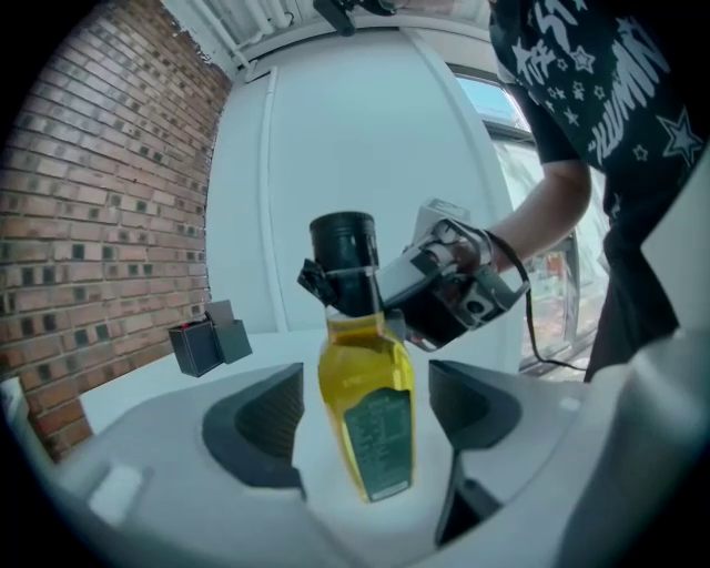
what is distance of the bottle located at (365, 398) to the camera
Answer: 2.7in
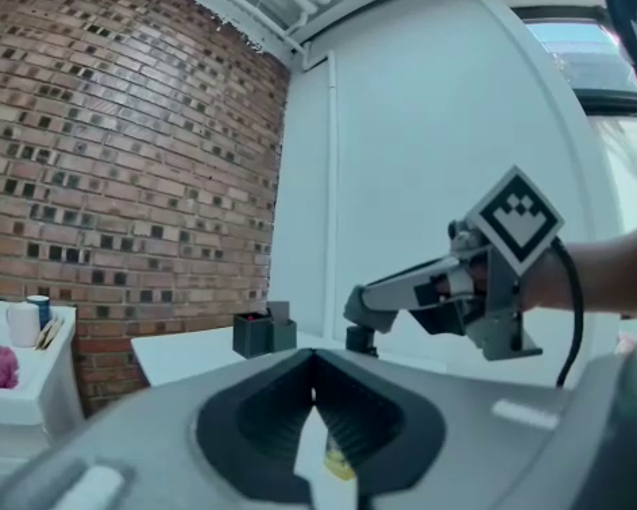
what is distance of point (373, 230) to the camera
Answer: 29.4in
